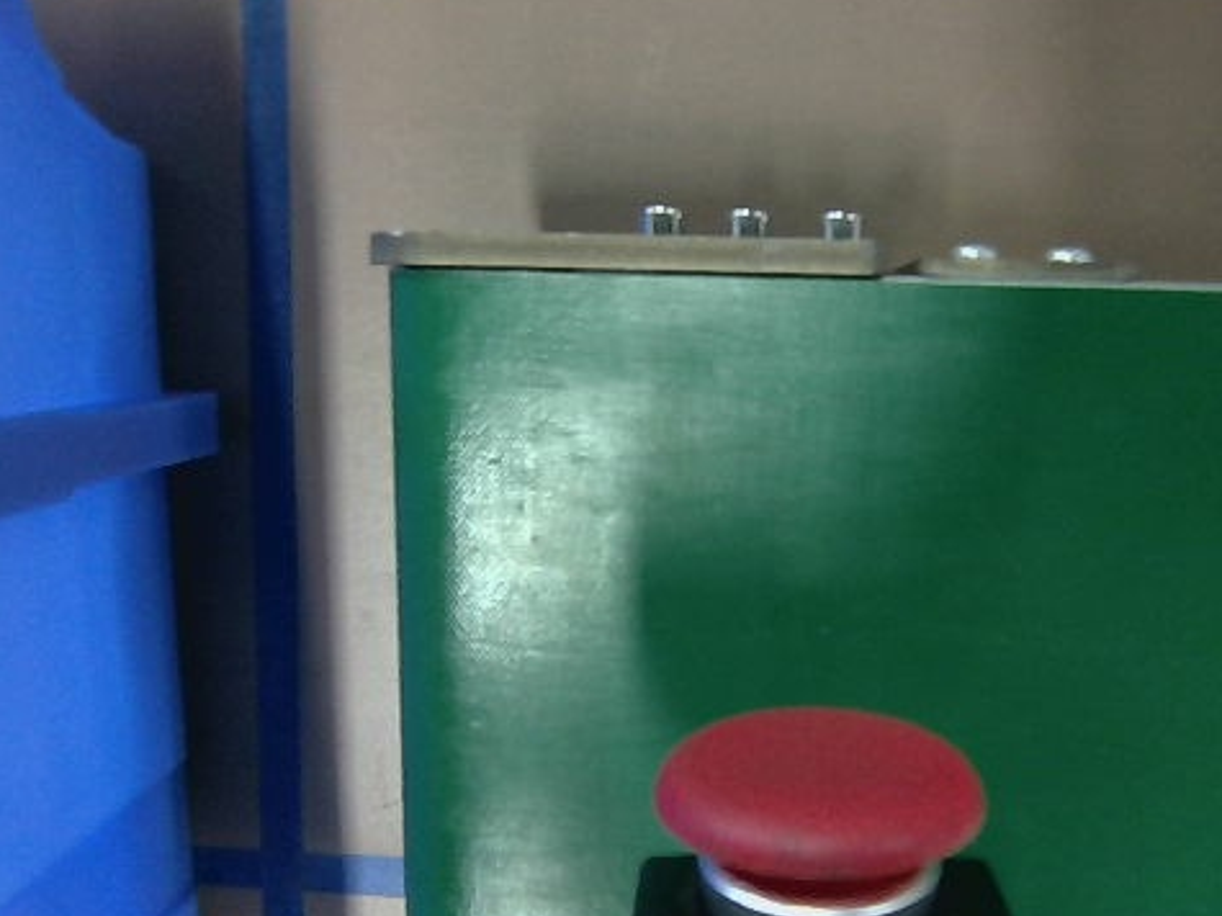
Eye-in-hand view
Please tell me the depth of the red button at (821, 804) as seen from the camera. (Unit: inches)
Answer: 5.2 inches
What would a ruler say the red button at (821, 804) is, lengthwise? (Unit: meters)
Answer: 0.037 meters
